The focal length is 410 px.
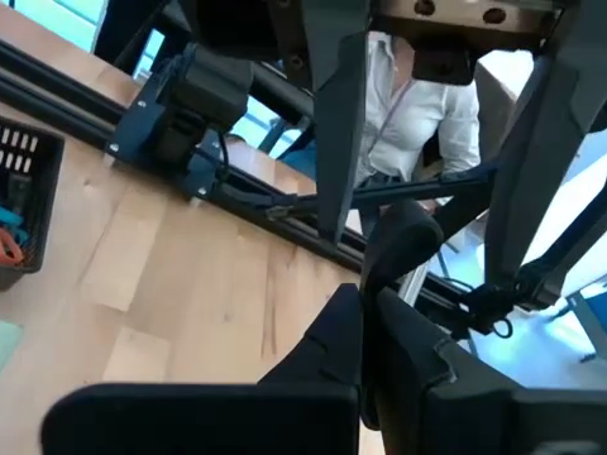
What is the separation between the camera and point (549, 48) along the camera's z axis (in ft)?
0.352

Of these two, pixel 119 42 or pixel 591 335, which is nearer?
pixel 119 42

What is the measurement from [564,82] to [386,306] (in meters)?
0.066

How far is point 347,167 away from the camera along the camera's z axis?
3.89 inches

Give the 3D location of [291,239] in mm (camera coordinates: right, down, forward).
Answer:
(-16, 17, 579)

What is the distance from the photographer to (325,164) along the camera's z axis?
10.0 centimetres

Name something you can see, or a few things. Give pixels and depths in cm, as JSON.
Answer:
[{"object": "small black clip", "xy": [400, 240], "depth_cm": 9.4}]

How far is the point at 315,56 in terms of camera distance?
0.341ft

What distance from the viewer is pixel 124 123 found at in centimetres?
48.9

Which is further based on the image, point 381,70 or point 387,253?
point 381,70

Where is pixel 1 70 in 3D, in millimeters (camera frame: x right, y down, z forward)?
(-329, -172, 459)

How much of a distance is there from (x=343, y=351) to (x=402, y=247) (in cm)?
3.5

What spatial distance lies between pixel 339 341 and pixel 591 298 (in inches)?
153.80

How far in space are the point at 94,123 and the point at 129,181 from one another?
0.264ft

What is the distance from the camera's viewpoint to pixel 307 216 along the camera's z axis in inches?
23.95

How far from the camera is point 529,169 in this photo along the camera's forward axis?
93 mm

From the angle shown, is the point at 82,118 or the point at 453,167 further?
the point at 453,167

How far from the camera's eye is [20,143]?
378mm
